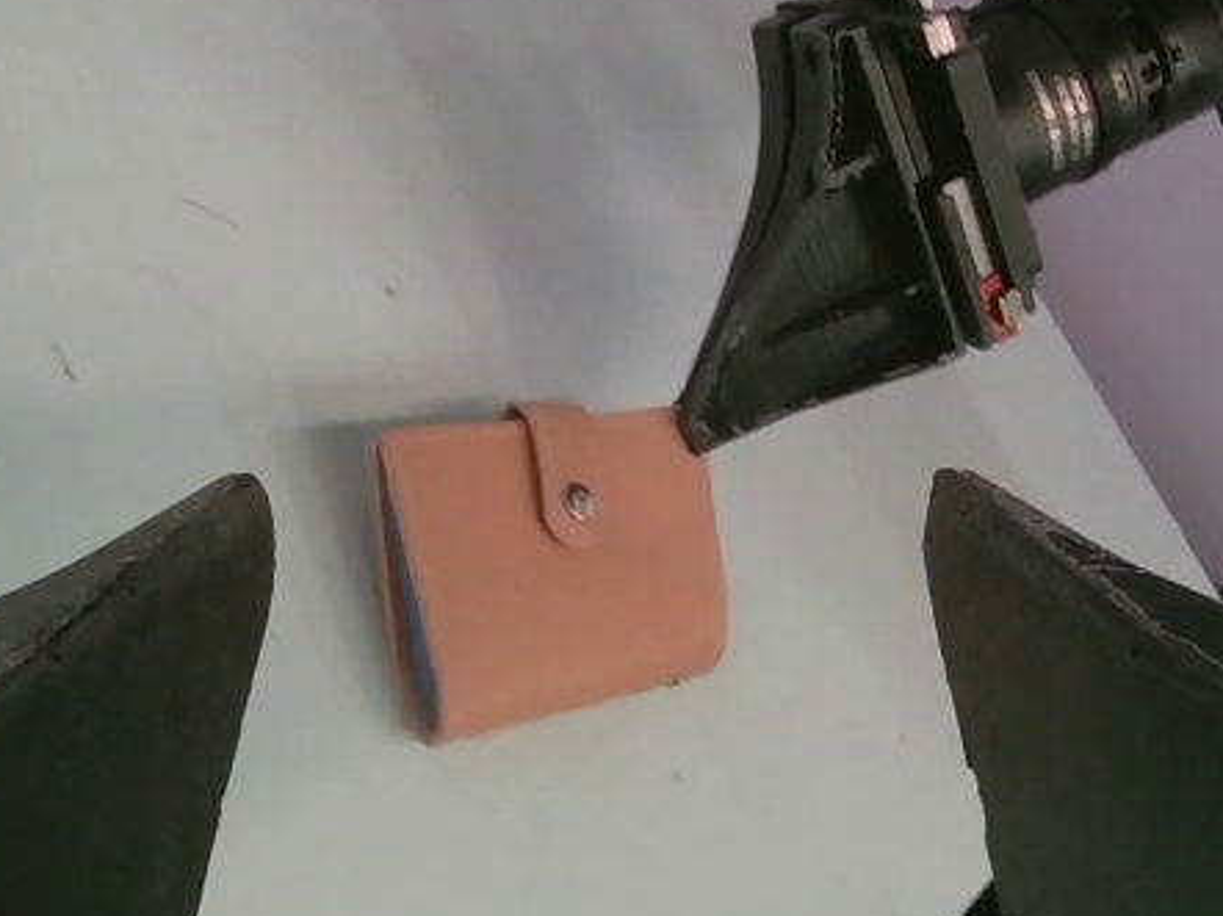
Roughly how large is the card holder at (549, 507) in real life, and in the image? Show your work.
Physical size ≈ 8.2 cm
Edges: (516, 405), (582, 708)
Size in the image = √((582 - 516)² + (708 - 405)²) = 310 px
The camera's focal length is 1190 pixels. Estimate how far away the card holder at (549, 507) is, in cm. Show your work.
Distance = focal length · physical size / size in the image = 1190 · 8.2 / 310 = 31.5 cm
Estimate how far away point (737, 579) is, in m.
0.390
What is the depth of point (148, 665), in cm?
10.8
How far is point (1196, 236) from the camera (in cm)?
75.6
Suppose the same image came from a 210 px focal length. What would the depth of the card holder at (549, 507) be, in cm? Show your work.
Distance = focal length · physical size / size in the image = 210 · 8.2 / 310 = 5.6 cm
